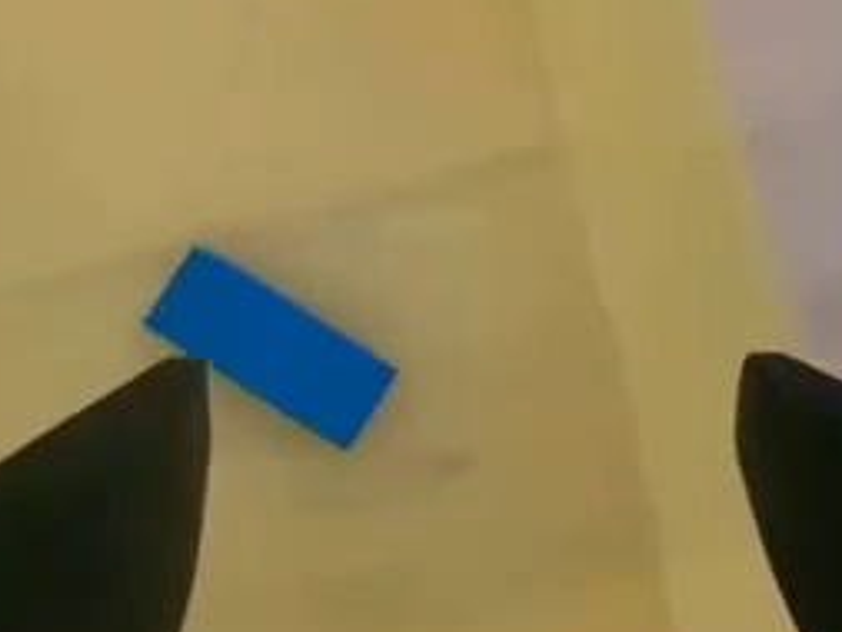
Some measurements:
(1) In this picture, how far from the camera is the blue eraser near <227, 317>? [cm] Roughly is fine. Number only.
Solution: 22
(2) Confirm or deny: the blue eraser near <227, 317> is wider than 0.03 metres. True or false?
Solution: False
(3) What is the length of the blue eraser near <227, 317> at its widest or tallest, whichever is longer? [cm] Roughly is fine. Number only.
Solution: 5
